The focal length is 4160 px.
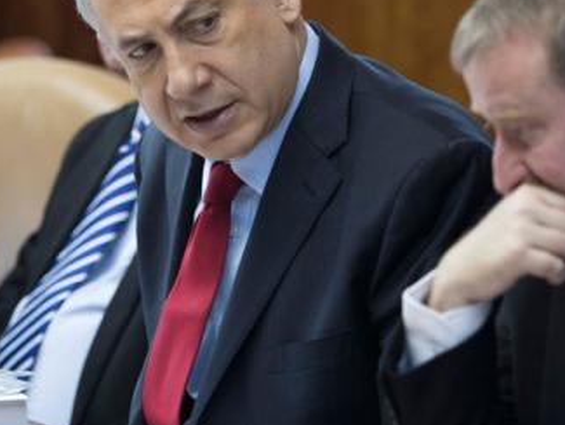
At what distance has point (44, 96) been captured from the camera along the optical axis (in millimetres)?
8045

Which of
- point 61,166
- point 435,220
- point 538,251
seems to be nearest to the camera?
point 538,251

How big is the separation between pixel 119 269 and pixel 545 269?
2182 millimetres

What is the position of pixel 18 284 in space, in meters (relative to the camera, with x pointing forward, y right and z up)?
(7.07, -0.45, -0.12)

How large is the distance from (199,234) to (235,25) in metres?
0.36

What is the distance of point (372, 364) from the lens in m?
5.34

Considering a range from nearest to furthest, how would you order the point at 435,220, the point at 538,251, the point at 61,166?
the point at 538,251
the point at 435,220
the point at 61,166

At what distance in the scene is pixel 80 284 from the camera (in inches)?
263

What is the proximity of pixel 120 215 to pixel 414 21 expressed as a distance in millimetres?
3330

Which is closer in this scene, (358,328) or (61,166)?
(358,328)

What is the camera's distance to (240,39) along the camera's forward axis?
548 cm

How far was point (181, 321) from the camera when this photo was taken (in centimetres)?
565

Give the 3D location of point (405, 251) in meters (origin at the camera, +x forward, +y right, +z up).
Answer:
(5.31, 0.16, -0.05)

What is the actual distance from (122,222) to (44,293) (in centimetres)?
18

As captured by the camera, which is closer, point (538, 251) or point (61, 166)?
point (538, 251)

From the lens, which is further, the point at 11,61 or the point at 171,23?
the point at 11,61

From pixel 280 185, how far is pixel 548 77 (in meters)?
1.09

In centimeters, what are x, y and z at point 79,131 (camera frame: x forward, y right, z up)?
(718, -35, 14)

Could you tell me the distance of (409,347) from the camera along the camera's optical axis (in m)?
4.83

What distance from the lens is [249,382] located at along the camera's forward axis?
5394 millimetres

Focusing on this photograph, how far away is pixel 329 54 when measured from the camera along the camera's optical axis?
5.72m

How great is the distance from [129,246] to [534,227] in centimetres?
220

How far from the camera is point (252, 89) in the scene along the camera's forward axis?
18.0ft
